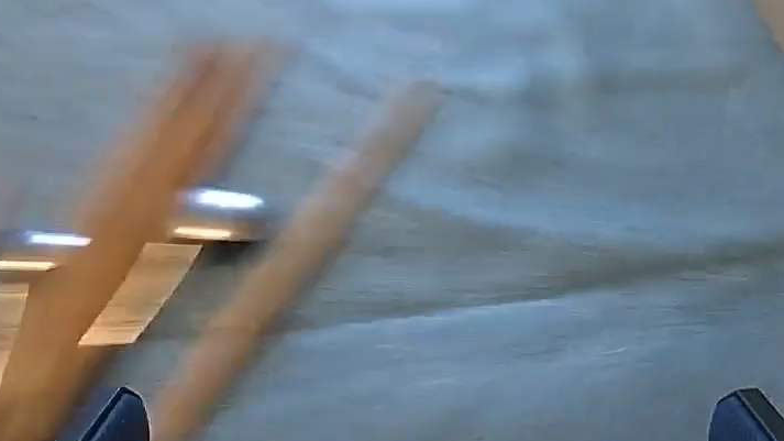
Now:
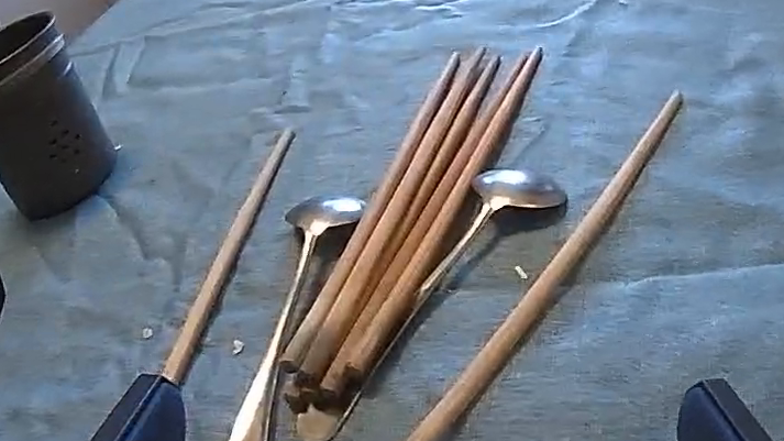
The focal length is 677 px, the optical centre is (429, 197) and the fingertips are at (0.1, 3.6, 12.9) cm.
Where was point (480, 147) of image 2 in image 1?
[194, 163]
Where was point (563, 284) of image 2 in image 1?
[256, 335]
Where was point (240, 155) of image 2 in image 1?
out of view
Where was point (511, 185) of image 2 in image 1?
[217, 210]
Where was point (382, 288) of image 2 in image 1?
[69, 341]
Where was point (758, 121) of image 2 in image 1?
[526, 114]
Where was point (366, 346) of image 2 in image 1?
[46, 413]
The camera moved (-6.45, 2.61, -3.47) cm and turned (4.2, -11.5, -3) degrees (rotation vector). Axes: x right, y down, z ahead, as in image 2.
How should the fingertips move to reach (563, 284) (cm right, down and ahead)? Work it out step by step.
In image 1: (256, 335)
Lens distortion: small
With the camera's turn undone = (256, 335) rotated by (-4.2, 11.5, 3) degrees = (386, 377)
Disparity in x = 386 - 563 = -177 px
Pixels from centre = 386 - 429 = -43 px
Depth = (focal length × move right - pixels from centre × move ahead) / disparity = (677 × (-6.45) - (-43) × (-3.47)) / (-177) = (-4366.65 - 149.21) / (-177) = -4515.86 / (-177) = 25.5 cm
Right of the camera = (x - centre x) × depth / focal length = (563 - 429) × 25.5 / 677 = 5.0 cm
Down from the camera = (y - centre y) × depth / focal length = (284 - 197) × 25.5 / 677 = 3.3 cm
Offset = (right, down, depth) - fingertips = (5.0, 3.3, 25.5) - (0.1, 3.6, 12.9) = (4.9, -0.3, 12.6) cm
If I closed now, would that point be between the fingertips? no
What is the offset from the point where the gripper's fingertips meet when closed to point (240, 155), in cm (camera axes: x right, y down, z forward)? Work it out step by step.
In image 1: out of view, so can't triangulate
Depth by eye ≈ 36.6 cm
Right of the camera ≈ -10.5 cm
Down from the camera ≈ -2.3 cm
Offset = (right, down, depth) - fingertips = (-10.5, -2.3, 36.6) - (0.1, 3.6, 12.9) = (-10.6, -5.9, 23.7) cm
If I closed now, would that point be between the fingertips? no
